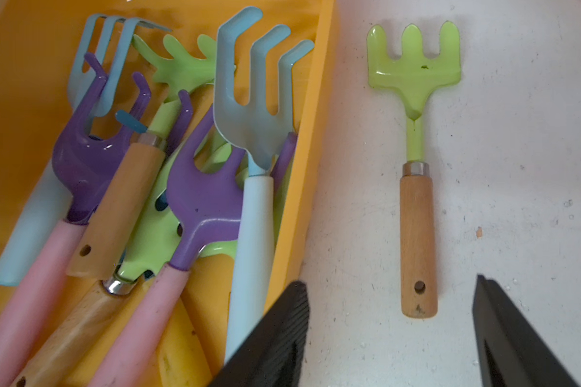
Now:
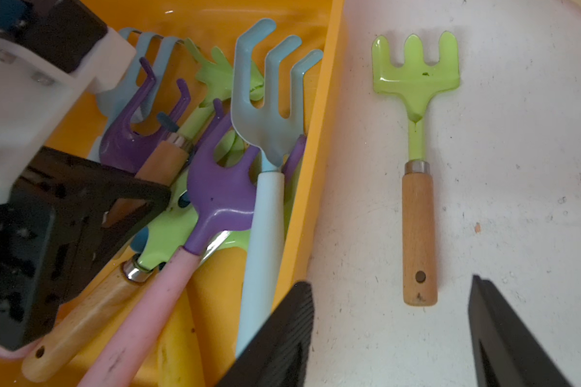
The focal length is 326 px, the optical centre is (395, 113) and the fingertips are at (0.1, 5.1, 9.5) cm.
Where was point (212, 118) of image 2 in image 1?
[181, 112]
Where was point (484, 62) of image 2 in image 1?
[487, 54]
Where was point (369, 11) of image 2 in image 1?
out of view
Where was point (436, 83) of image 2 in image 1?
[436, 77]
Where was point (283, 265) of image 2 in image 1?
[273, 274]
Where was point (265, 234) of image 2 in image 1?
[254, 242]
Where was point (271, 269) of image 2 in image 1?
[261, 280]
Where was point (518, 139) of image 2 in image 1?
[523, 138]
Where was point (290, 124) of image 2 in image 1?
[278, 122]
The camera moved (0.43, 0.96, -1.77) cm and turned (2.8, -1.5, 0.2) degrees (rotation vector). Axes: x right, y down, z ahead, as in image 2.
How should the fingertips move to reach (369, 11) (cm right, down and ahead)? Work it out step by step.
In image 1: out of view, so can't triangulate
Depth by eye ≈ 31.0 cm
Right of the camera ≈ -2.5 cm
Down from the camera ≈ -9.1 cm
From the fingertips = (right, down, depth) − fingertips = (-2.5, -9.1, 31.0) − (0.1, 5.1, 9.5) = (-2.6, -14.2, 21.5) cm
Would the fingertips close on that exact spot? no
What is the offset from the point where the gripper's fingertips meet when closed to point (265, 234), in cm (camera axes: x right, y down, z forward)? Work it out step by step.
In image 1: (254, 242)
Lens distortion: small
Corrected for the turn = (254, 242) rotated by (-2.8, 1.5, -0.2) degrees = (262, 260)
Disparity in y = 260 − 234 = 26 px
Pixels from centre = 260 − 113 = 147 px
Depth = (focal length × move down − pixels from centre × move ahead) ÷ disparity = (326 × 0.96 − 147 × (-1.77)) ÷ 26 = (312.96 − (-260.19)) ÷ 26 = 573.15 ÷ 26 = 22.0 cm
Right of the camera ≈ -8.8 cm
Down from the camera ≈ 7.6 cm
From the fingertips = (right, down, depth) − fingertips = (-8.8, 7.6, 22.0) − (0.1, 5.1, 9.5) = (-8.9, 2.5, 12.5) cm
Would the fingertips close on that exact spot? no
